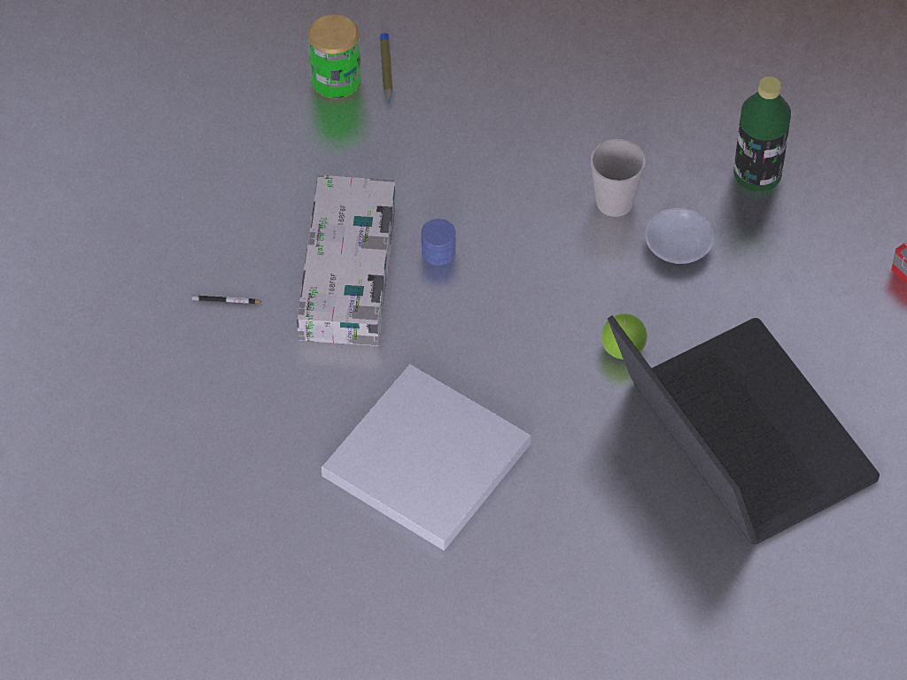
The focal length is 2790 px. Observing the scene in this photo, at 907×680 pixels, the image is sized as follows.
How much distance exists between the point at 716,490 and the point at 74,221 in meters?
1.00

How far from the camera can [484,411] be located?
374.5 centimetres

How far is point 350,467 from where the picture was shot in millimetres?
3697

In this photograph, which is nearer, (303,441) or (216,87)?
(303,441)

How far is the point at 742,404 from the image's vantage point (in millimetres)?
3765

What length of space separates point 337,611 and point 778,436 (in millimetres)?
639

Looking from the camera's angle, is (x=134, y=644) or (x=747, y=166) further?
(x=747, y=166)

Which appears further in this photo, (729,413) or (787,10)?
(787,10)

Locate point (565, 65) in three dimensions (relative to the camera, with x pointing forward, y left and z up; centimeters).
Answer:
(411.7, -16.6, 40.6)

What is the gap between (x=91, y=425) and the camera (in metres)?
3.77

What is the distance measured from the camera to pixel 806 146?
4028 mm

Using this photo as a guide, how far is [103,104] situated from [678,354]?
3.078 ft

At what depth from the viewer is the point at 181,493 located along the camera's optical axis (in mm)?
3705

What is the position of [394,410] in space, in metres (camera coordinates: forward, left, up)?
(3.747, 0.079, -0.095)

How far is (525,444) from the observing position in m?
3.73

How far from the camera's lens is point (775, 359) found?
380.6cm

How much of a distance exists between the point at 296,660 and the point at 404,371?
0.45m
